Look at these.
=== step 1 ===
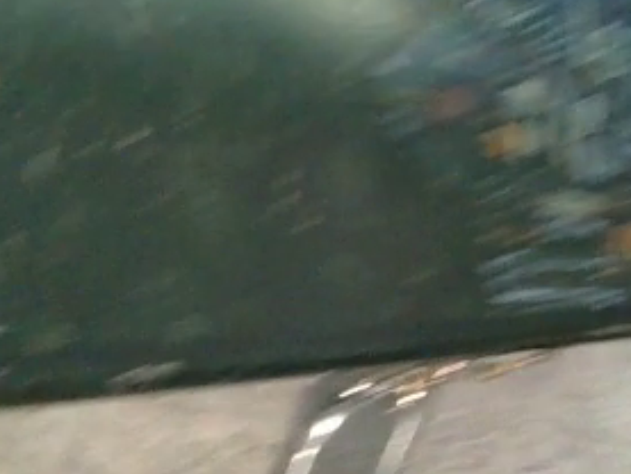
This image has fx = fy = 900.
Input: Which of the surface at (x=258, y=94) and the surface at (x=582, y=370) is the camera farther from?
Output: the surface at (x=582, y=370)
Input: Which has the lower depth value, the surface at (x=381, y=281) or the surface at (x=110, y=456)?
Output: the surface at (x=381, y=281)
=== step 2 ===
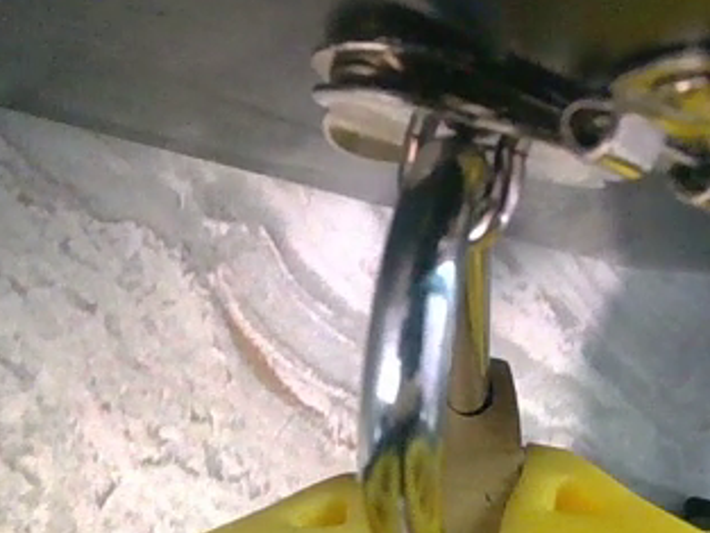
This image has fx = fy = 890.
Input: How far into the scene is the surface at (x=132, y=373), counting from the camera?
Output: about 4 inches
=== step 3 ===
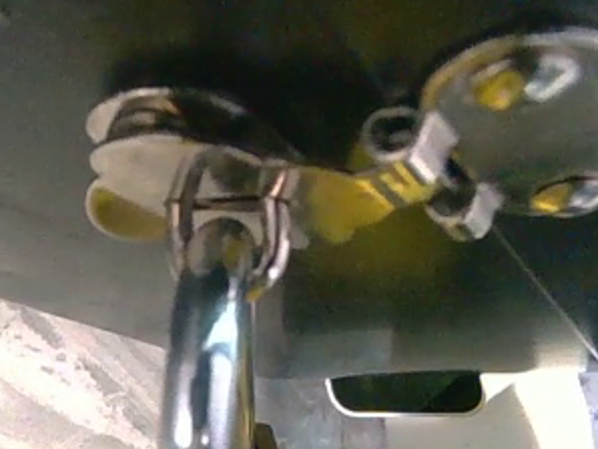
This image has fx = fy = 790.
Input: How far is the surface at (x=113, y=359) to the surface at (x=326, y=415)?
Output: about 4 inches
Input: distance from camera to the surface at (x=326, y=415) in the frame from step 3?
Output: about 10 inches
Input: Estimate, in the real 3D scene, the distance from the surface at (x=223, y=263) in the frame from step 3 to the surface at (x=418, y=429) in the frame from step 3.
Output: about 6 inches
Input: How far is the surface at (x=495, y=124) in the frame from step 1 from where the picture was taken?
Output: about 5 inches
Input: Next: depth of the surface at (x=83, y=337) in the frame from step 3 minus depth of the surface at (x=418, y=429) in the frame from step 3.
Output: about -2 inches
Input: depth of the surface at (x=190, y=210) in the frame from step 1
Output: about 4 inches
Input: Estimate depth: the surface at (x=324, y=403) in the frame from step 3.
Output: about 10 inches
